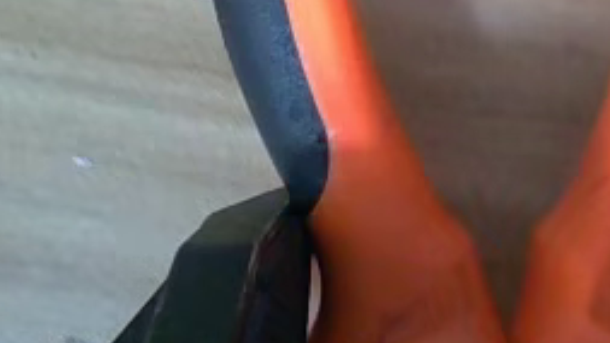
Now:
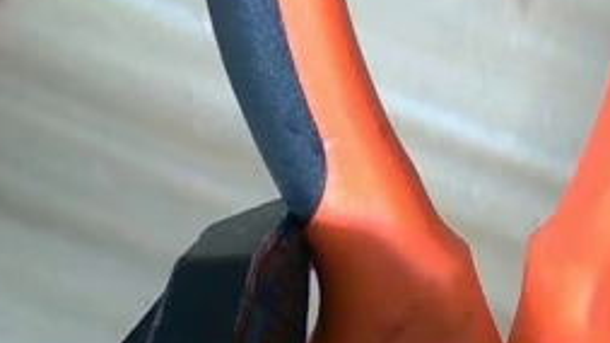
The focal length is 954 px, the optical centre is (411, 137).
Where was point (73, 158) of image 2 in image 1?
[79, 130]
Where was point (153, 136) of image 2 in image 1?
[206, 66]
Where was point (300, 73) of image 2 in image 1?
moved
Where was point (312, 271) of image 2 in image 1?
on the gripper
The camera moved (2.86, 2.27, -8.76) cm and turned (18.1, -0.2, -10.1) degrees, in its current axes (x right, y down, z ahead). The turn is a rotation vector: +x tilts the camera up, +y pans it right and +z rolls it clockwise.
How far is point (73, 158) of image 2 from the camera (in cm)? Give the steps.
In image 1: (79, 130)
Lens distortion: small
Without the rotation = (79, 130) rotated by (-18.1, 0.2, 10.1) degrees = (49, 377)
Shift in y = 377 − 158 = 219 px
Pixels from centre = 377 − 137 = 240 px
Depth = (focal length × move down − pixels from centre × move ahead) ÷ shift = (954 × 2.27 − 240 × (-8.76)) ÷ 219 = (2165.58 − (-2102.4)) ÷ 219 = 4267.98 ÷ 219 = 19.5 cm
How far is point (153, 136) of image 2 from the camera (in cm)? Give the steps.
In image 1: (206, 66)
Lens distortion: small
Without the rotation = (206, 66) rotated by (-18.1, 0.2, 10.1) degrees = (194, 334)
Shift in y = 334 − 136 = 198 px
Pixels from centre = 334 − 137 = 197 px
Depth = (focal length × move down − pixels from centre × move ahead) ÷ shift = (954 × 2.27 − 197 × (-8.76)) ÷ 198 = (2165.58 − (-1725.72)) ÷ 198 = 3891.3 ÷ 198 = 19.7 cm
